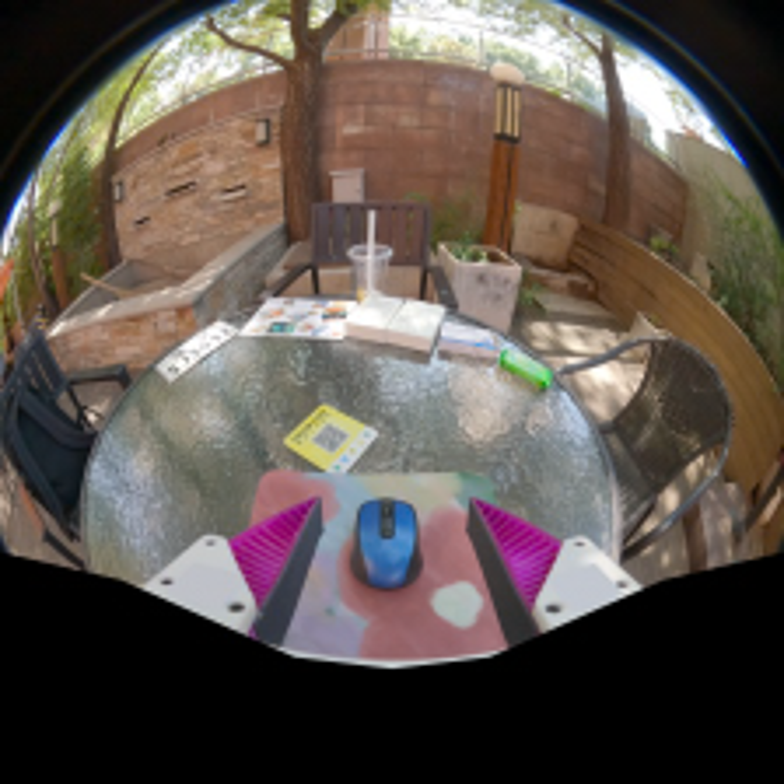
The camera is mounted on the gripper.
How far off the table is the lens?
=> 29.1 cm.
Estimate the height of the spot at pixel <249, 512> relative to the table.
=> 0.0 cm.
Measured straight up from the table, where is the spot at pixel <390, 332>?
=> 1.9 cm.
